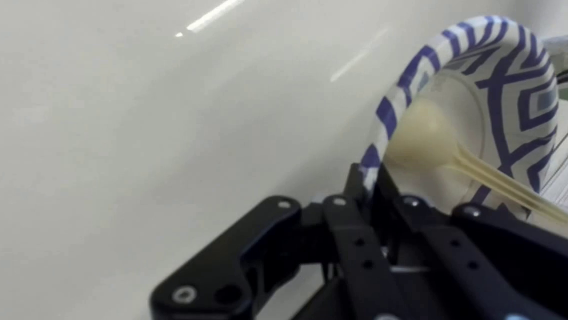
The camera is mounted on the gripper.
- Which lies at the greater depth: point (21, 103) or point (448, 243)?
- Point (21, 103), by depth.
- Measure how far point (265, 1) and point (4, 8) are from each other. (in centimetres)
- Around 12.6 centimeters.
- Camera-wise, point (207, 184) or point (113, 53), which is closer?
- Point (113, 53), by the look of it.
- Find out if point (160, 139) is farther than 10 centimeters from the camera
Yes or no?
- yes
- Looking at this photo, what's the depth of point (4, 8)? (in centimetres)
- It's roughly 15.9 centimeters from the lens.
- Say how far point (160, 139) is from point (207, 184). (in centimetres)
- Around 4.0 centimeters.
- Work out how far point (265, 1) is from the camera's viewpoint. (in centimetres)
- Around 21.6 centimeters.
